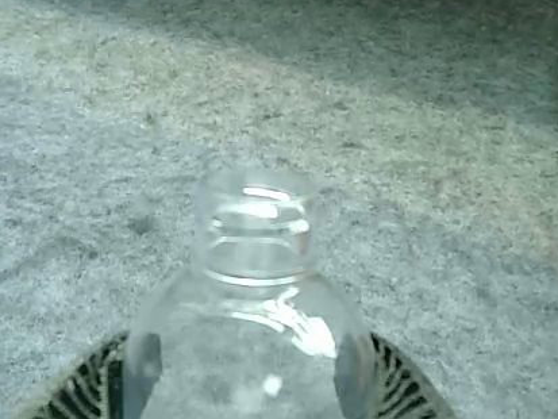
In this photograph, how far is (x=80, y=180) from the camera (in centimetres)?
25.6

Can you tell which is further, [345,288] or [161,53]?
[161,53]

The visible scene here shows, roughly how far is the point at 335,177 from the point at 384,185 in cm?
2.1

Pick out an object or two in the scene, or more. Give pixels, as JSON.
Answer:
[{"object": "clear bottle", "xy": [254, 226]}]

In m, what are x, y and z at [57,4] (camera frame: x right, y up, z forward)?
(-0.125, 0.116, 0.342)

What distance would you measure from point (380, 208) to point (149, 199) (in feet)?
0.316

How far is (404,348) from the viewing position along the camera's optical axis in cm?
21.3

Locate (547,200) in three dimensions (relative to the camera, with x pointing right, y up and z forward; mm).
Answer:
(113, 4, 265)

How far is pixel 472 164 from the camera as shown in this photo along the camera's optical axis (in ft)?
0.908

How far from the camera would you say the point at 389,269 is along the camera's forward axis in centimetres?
23.6

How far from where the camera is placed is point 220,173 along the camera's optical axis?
0.865ft

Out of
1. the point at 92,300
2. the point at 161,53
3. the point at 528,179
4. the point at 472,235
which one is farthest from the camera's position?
the point at 161,53

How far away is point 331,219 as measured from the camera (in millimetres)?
250

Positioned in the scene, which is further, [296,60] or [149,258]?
[296,60]

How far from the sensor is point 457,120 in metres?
0.295

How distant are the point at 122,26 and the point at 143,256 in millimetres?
158

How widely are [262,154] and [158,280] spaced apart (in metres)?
0.080

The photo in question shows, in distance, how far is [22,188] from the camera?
0.251m
